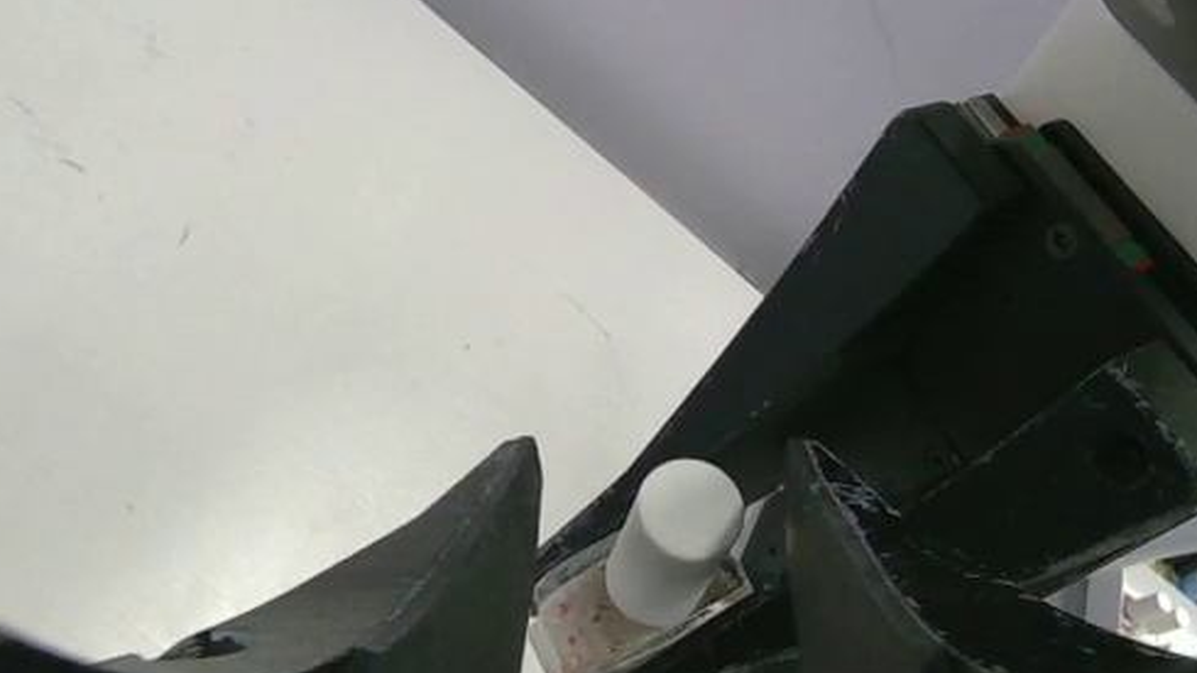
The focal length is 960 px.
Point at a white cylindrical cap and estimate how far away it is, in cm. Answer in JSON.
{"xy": [684, 522], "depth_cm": 13.9}
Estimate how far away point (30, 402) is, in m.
0.46
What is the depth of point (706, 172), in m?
0.78
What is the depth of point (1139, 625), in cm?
76.7
